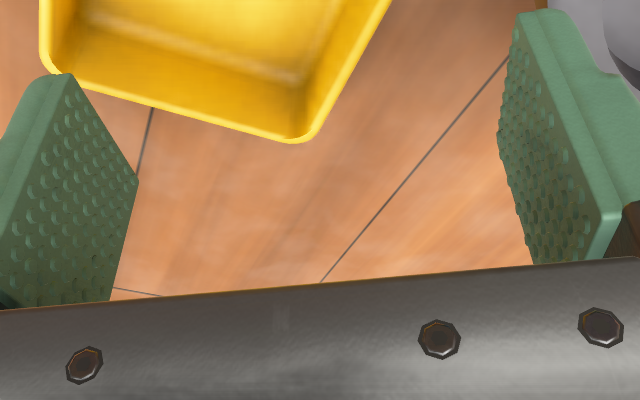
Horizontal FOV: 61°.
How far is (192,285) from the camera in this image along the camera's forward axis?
339mm

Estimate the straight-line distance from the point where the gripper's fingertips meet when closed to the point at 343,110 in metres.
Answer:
0.099

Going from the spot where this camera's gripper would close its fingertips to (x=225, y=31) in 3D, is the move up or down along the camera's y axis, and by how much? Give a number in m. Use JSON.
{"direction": "up", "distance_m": 0.038}

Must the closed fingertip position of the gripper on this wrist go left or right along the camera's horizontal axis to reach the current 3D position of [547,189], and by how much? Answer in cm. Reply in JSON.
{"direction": "right", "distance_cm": 4.7}

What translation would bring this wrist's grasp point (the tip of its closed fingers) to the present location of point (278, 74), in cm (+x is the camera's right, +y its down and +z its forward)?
(-1.1, -2.6, 7.5)

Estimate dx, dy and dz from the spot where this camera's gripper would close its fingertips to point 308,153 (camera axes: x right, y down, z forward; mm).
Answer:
(0, 1, 117)

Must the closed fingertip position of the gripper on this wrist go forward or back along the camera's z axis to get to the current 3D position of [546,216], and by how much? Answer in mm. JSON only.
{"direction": "back", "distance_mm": 28}

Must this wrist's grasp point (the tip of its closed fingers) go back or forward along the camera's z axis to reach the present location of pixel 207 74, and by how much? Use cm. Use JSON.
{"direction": "forward", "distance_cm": 6.3}

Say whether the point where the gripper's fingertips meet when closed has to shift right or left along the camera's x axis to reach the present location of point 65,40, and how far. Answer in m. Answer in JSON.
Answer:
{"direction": "left", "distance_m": 0.076}

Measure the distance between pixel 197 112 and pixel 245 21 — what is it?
0.037 metres

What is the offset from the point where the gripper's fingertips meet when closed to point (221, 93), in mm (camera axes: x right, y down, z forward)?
(-30, -15, 60)

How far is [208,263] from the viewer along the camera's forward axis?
319 millimetres

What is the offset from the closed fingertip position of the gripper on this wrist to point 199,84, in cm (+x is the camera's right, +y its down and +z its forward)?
(-3.7, -1.8, 5.9)

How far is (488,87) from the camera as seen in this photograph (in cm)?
21.7

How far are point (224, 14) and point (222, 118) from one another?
0.036 metres

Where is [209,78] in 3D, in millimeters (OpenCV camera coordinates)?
(-39, -43, 192)

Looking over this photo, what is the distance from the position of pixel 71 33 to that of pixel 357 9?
3.64 inches

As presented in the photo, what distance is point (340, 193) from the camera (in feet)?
0.883

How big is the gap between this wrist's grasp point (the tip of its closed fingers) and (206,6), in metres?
0.077

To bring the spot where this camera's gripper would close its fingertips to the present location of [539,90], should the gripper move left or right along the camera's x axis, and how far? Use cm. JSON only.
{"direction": "right", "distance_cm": 4.5}
